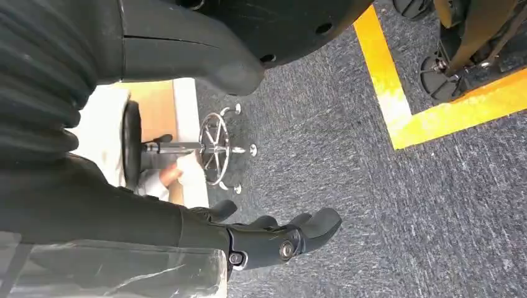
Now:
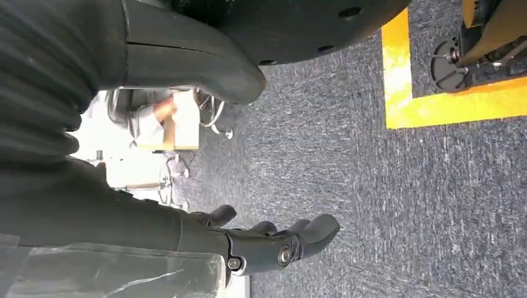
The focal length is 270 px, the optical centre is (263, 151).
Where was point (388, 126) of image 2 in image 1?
[395, 148]
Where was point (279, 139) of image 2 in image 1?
[289, 184]
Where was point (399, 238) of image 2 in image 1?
[440, 264]
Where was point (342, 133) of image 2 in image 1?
[351, 164]
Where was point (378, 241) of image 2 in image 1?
[417, 272]
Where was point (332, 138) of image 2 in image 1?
[342, 171]
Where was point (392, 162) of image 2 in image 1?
[409, 182]
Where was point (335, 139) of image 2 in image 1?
[345, 171]
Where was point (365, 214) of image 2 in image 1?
[395, 244]
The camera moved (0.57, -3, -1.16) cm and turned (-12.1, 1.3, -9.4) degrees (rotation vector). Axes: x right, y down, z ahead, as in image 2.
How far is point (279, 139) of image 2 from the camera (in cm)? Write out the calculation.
In image 1: (289, 184)
Lens distortion: small
Corrected for the turn = (289, 184) rotated by (12.1, -1.3, 9.4) degrees = (282, 130)
Disparity in y = 130 - 139 = -9 px, too small to triangulate
Depth ≈ 87.9 cm
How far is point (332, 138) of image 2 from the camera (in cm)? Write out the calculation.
In image 1: (342, 171)
Lens distortion: small
Corrected for the turn = (342, 171) rotated by (12.1, -1.3, 9.4) degrees = (336, 126)
Disparity in y = 126 - 138 = -12 px
Pixels from centre = 126 - 151 = -25 px
Depth = (focal length · move down - pixels from centre · move ahead) / disparity = (270 · (-3) - (-25) · (-1.16)) / (-12) = (-810 - 29) / (-12) = -839 / (-12) = 69.9 cm
